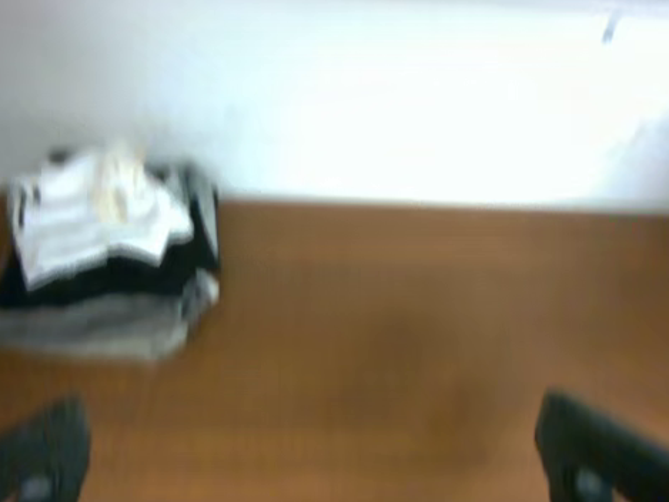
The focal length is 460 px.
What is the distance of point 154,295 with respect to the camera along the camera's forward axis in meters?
0.586

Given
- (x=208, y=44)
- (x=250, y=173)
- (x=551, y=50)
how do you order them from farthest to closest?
1. (x=250, y=173)
2. (x=551, y=50)
3. (x=208, y=44)

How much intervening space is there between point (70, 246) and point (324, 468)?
0.405 metres

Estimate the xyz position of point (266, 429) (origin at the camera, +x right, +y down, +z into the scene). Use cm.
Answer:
(-8.2, 21.4, 55.0)

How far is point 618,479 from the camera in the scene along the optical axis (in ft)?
0.235

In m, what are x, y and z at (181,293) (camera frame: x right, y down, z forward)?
(-0.201, 0.055, 0.602)

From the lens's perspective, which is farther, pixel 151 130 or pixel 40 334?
pixel 151 130

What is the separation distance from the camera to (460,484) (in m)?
0.537

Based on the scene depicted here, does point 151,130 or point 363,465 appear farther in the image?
point 151,130

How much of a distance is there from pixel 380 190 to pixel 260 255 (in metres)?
0.257

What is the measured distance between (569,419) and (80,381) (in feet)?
1.995

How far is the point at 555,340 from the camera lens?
697mm

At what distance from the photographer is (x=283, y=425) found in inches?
21.86

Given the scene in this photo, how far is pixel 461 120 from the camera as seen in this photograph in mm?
754

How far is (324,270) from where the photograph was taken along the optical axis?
2.411 feet

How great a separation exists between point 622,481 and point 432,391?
0.570 metres

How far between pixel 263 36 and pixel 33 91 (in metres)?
0.349

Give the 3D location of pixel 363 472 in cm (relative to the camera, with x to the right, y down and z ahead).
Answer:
(3.2, 25.4, 53.0)

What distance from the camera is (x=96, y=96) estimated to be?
669 millimetres

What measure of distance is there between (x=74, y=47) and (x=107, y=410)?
1.583 ft

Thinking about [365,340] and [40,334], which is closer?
[40,334]

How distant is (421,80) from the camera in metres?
0.696

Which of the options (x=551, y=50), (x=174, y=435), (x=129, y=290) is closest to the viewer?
(x=174, y=435)
